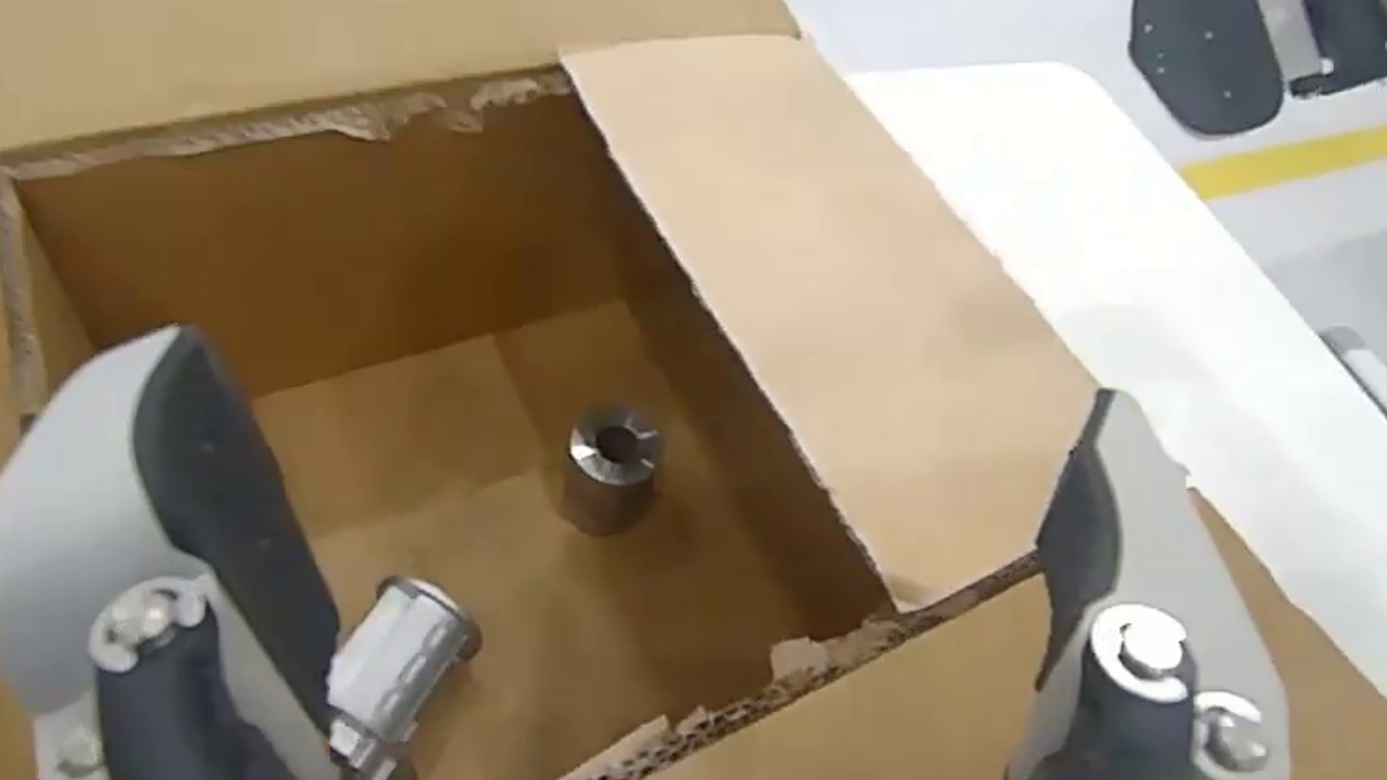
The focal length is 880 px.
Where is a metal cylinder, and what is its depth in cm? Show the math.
Pixel: (611, 456)
Edges: (564, 462), (655, 478)
Span in the image = √((655 − 564)² + (478 − 462)²) = 92 px
Real span ≈ 3.8 cm
Depth = focal length × real span / span in the image = 880 × 3.8 / 92 = 36.3 cm
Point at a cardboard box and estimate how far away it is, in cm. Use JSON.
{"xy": [471, 144], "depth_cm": 34.1}
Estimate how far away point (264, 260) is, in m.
0.333
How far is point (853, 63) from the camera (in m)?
1.722
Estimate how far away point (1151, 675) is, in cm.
8.3
